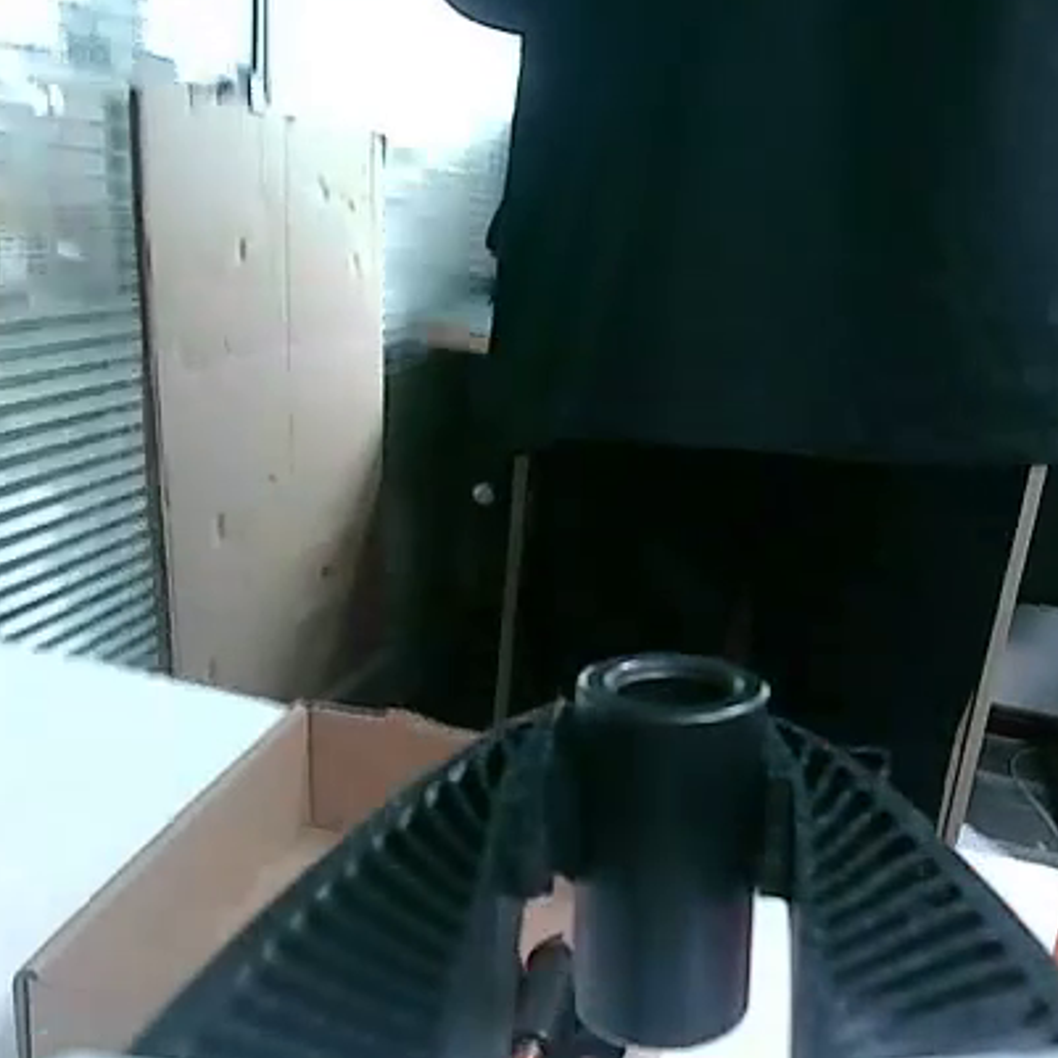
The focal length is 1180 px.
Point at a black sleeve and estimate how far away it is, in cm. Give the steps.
Location: (671, 850)
Endpoints: (671, 655), (671, 1046)
Apparent size = 1046 - 655 = 391 px
True size ≈ 4.3 cm
Depth = focal length * true size / apparent size = 1180 * 4.3 / 391 = 13.0 cm
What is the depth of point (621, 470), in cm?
86.2
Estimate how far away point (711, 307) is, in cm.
74.2
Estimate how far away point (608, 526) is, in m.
0.879
